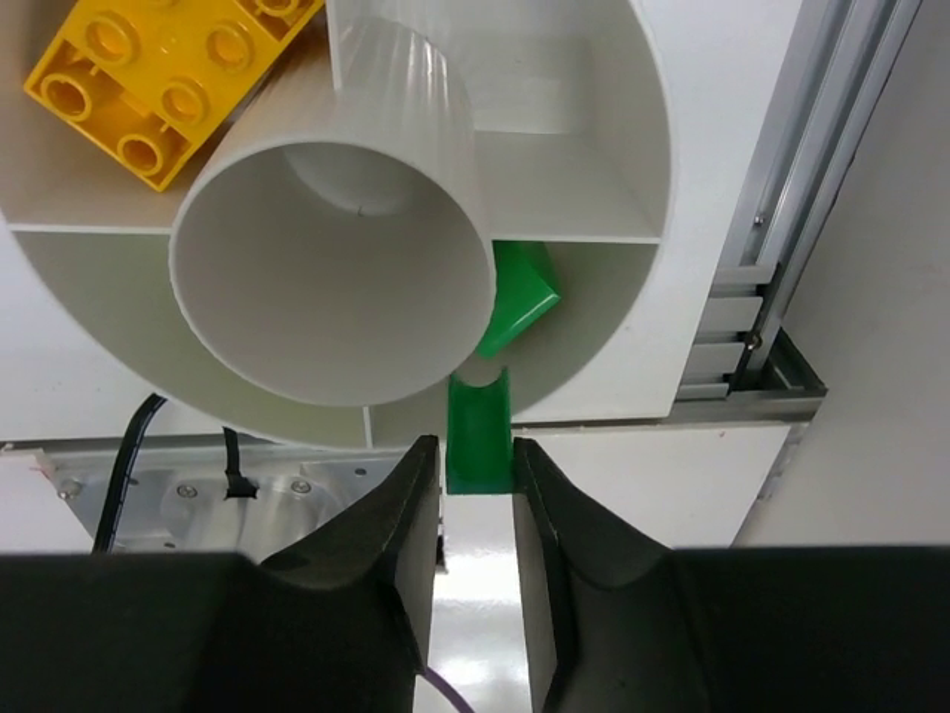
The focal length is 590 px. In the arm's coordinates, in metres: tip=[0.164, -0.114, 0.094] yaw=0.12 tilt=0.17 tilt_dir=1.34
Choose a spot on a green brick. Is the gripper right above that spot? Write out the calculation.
Green brick: at (480, 431)
Where the gripper would land: (458, 233)
Offset right in the image ≈ 0.001 m
Offset up in the image ≈ 0.013 m, ignoring height (the point only appears below the landing spot because of the viewpoint)
Image right, in the arm's axes = (cos(yaw), sin(yaw)) = (cos(0.12), sin(0.12)) = (0.993, 0.120)
Image up, in the arm's axes = (-sin(yaw), cos(yaw)) = (-0.120, 0.993)
Move = offset right × image right + offset up × image up = 0.001 × (0.993, 0.120) + 0.013 × (-0.120, 0.993) = (-0.001, 0.013) m
Goal = tip + move = (0.164, -0.114) + (-0.001, 0.013) = (0.163, -0.101) m
Length of the move = √((-0.001)² + 0.013²) = 0.013 m
Lined up (within 0.02 m)? 0.013 < 0.02, so yes
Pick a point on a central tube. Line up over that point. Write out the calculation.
Central tube: at (334, 275)
Where the gripper would land: (458, 233)
Offset right in the image ≈ -0.037 m
Offset up in the image ≈ 0.027 m, ignoring height (the point only appears below the landing spot because of the viewpoint)
Image right, in the arm's axes = (cos(yaw), sin(yaw)) = (cos(0.12), sin(0.12)) = (0.993, 0.120)
Image up, in the arm's axes = (-sin(yaw), cos(yaw)) = (-0.120, 0.993)
Move = offset right × image right + offset up × image up = -0.037 × (0.993, 0.120) + 0.027 × (-0.120, 0.993) = (-0.040, 0.022) m
Goal = tip + move = (0.164, -0.114) + (-0.040, 0.022) = (0.124, -0.092) m
Length of the move = √((-0.040)² + 0.022²) = 0.046 m
Already lined up (within 0.02 m)? 0.046 ≥ 0.02, so no
